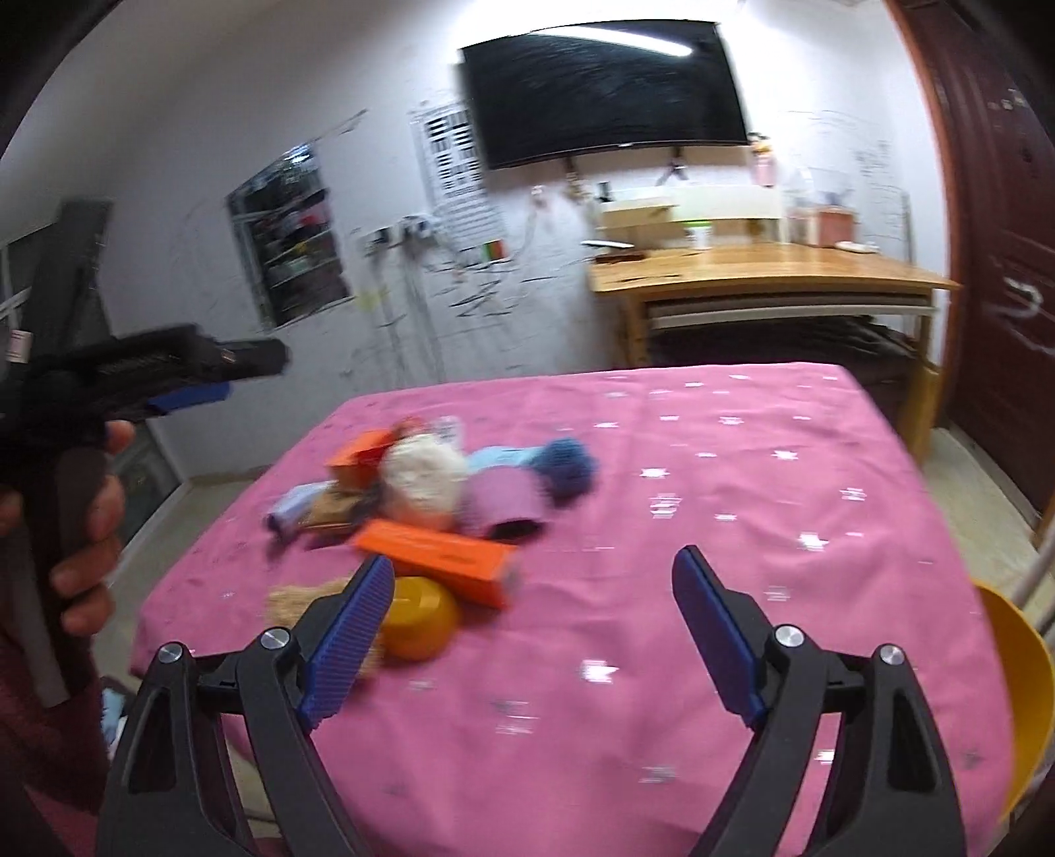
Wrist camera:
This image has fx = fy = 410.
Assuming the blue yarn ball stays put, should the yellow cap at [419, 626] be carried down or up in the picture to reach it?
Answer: up
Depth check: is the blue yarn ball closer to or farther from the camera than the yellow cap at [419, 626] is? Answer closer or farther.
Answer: farther
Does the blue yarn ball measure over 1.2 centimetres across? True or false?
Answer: true
